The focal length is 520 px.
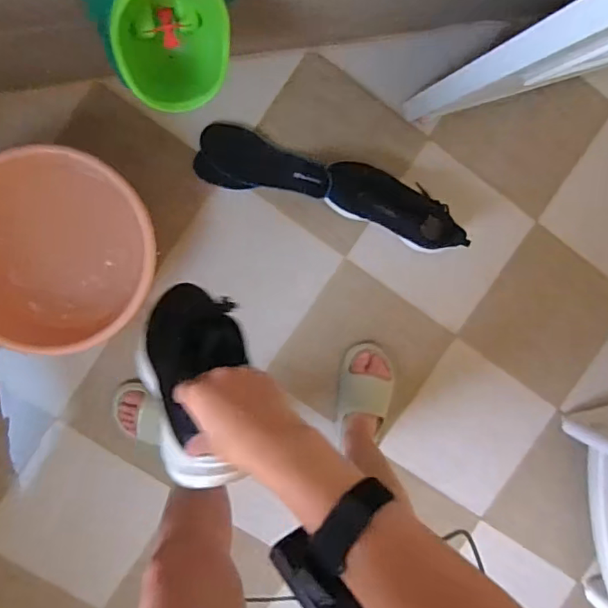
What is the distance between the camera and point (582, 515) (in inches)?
49.49

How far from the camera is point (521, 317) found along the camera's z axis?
132.5 centimetres

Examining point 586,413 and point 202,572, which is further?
point 586,413

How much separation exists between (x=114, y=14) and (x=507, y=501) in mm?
1367

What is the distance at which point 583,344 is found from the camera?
128.0 centimetres

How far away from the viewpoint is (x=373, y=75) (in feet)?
3.296

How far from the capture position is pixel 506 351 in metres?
1.351

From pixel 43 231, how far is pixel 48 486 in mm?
593

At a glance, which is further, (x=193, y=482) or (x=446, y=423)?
(x=446, y=423)

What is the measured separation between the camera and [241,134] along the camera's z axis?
98.2 cm

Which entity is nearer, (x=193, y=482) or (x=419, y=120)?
(x=193, y=482)

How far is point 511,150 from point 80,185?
0.933 metres

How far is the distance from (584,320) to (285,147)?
2.629 ft

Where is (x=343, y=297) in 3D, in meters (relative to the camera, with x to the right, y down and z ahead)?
(0.080, -0.017, 1.104)

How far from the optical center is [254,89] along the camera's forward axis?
956 mm

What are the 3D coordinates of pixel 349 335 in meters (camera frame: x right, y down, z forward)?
(0.094, 0.063, 1.134)

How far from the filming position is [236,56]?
0.926 metres

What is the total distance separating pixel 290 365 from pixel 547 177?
712 mm

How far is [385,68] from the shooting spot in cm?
99.4

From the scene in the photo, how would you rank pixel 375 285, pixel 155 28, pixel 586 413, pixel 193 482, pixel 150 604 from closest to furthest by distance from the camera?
pixel 193 482, pixel 150 604, pixel 155 28, pixel 375 285, pixel 586 413

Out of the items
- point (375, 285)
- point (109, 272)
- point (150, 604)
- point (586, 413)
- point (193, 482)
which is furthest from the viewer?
point (586, 413)

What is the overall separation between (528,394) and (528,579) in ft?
1.326

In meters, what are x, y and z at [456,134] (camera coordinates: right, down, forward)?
(0.348, -0.393, 1.222)
